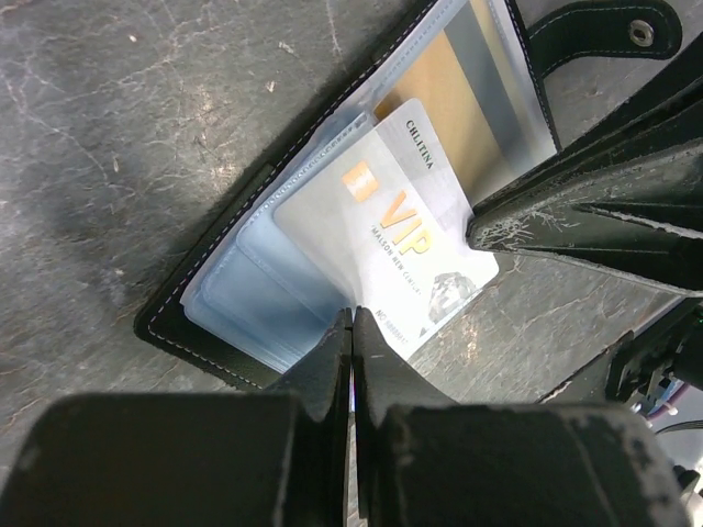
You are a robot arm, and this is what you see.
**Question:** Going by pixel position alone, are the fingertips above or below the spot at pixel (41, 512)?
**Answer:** In the shot, the fingertips are above the spot at pixel (41, 512).

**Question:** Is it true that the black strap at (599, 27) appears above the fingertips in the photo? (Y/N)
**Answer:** Y.

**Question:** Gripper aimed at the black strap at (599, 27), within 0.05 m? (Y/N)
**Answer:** N.

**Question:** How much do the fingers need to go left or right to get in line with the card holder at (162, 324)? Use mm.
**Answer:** 52 mm left.

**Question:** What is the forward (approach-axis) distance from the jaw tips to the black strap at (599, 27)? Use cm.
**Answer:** The black strap at (599, 27) is 8.2 cm ahead.

